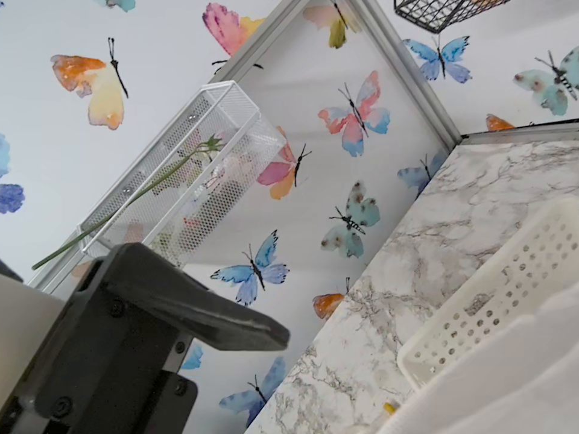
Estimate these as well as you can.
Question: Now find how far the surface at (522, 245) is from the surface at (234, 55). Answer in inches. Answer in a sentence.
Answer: It's about 19.4 in.

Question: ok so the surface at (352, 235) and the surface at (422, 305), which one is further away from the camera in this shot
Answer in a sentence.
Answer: That's the surface at (352, 235).

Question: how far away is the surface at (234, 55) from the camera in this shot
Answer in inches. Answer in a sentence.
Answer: I'd estimate 26.1 in.

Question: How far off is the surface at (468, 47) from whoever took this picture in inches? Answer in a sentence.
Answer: It's roughly 25.8 in from the lens.

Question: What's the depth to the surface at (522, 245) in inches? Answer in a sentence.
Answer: That's 16.3 in.

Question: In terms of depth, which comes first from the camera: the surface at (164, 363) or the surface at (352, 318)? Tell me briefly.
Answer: the surface at (164, 363)

